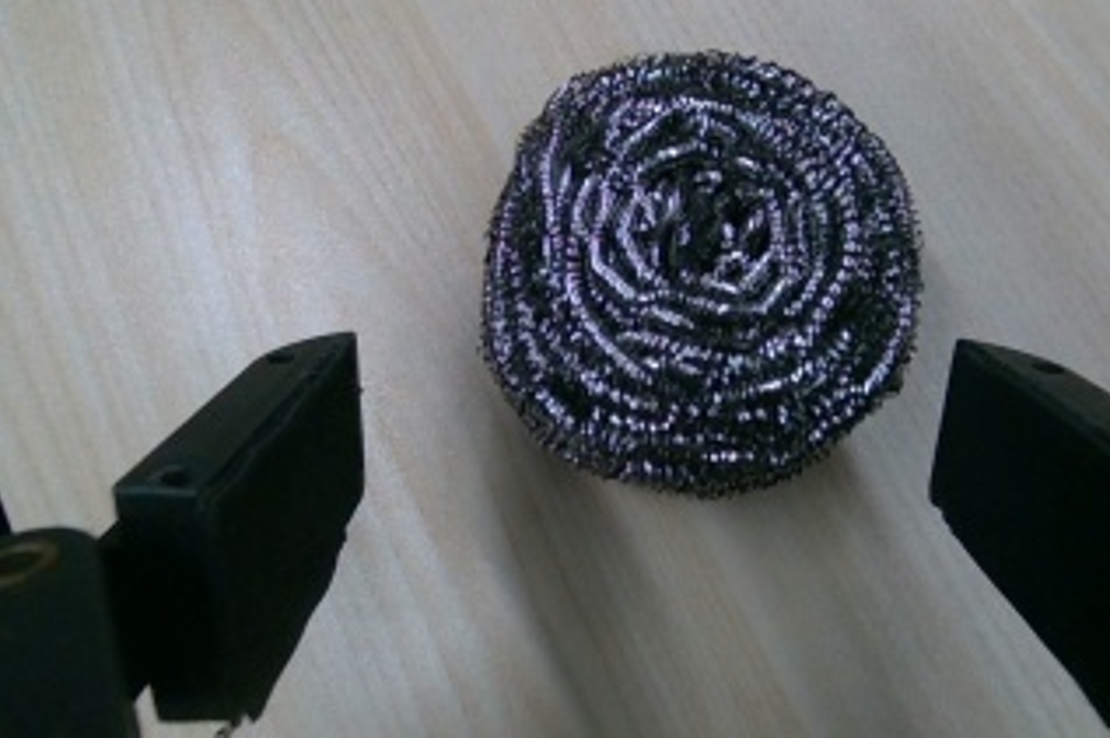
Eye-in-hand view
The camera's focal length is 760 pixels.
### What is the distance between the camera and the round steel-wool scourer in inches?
3.6

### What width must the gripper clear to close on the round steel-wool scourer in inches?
2.2

